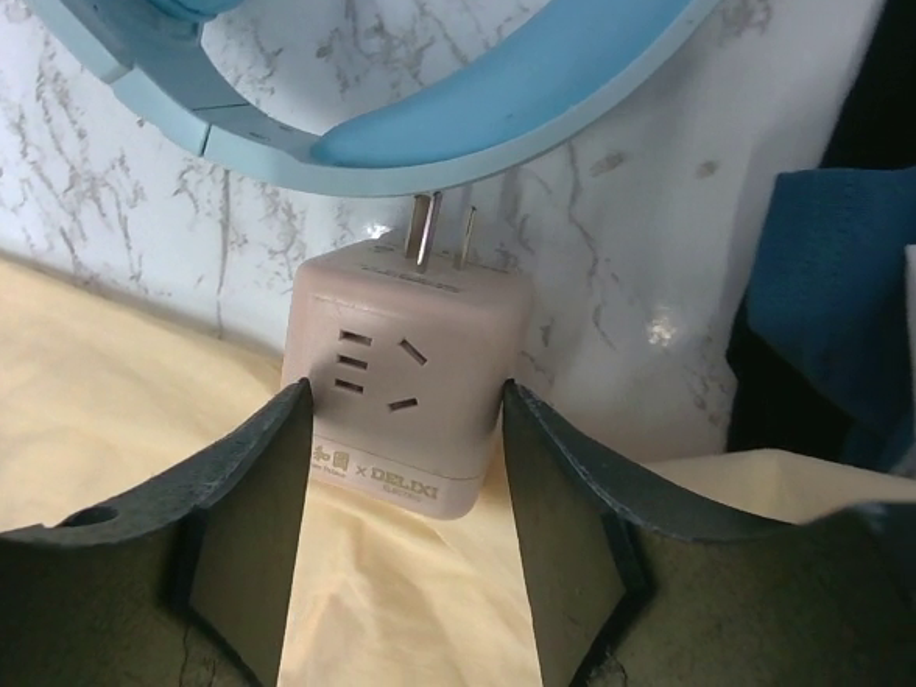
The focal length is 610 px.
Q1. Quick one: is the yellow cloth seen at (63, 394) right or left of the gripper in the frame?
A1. Left

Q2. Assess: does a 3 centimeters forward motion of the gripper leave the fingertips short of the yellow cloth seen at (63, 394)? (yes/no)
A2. Yes

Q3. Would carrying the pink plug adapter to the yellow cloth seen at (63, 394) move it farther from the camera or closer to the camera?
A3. Farther

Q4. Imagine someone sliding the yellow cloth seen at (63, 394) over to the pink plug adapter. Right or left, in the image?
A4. Right

